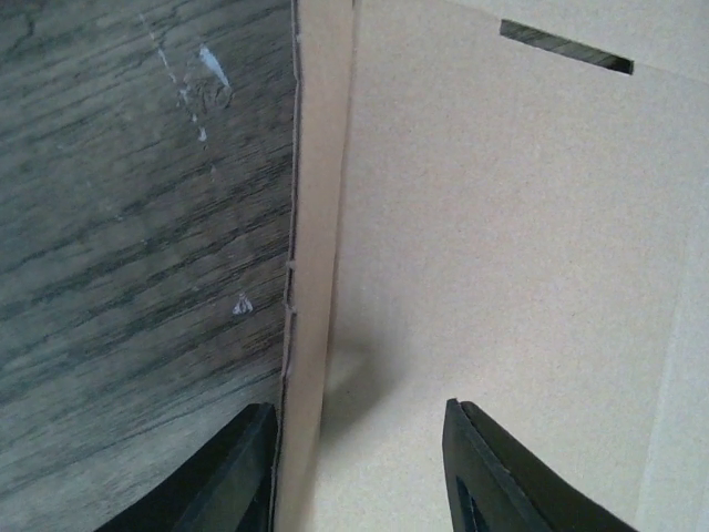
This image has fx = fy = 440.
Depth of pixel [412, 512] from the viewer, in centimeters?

13.7 cm.

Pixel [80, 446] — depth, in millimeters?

119 mm.

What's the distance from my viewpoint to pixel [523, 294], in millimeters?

135 mm.

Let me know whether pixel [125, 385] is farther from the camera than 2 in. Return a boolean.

True

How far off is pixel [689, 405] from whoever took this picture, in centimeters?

15.6 cm.

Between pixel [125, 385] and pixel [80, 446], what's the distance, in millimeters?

21 mm.

